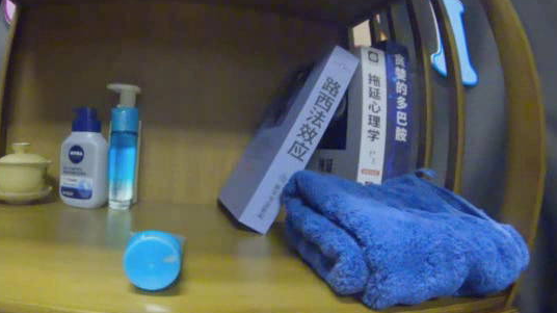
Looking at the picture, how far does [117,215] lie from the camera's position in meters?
0.344

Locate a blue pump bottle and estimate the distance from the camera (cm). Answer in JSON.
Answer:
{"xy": [123, 148], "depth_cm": 39.2}

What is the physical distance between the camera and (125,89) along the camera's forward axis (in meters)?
0.426

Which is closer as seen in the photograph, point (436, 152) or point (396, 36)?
point (436, 152)

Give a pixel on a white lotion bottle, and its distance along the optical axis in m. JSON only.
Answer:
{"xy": [83, 171], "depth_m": 0.360}

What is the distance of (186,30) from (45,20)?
0.770 feet

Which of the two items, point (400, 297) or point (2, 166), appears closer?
point (400, 297)

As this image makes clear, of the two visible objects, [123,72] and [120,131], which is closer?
[120,131]

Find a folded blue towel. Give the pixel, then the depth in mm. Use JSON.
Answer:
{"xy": [400, 238], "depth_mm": 189}

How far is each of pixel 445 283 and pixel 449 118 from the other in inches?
8.75

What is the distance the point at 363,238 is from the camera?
19.5 centimetres

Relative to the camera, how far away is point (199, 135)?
1.645ft

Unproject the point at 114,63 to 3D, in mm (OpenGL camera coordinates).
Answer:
(-233, 174, -461)

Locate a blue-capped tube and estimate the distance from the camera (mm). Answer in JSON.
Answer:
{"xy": [154, 260], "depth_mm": 162}

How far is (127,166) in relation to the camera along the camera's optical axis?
0.397m

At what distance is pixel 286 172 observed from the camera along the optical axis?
359mm

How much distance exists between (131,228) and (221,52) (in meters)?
0.350

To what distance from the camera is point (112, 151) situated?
387 millimetres

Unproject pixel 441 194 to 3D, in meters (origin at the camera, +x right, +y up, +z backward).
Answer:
(0.166, -0.033, -0.314)

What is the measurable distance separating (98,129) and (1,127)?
0.181 metres

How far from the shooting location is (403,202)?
11.80 inches

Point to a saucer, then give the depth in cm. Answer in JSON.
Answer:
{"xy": [21, 197], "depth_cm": 32.5}
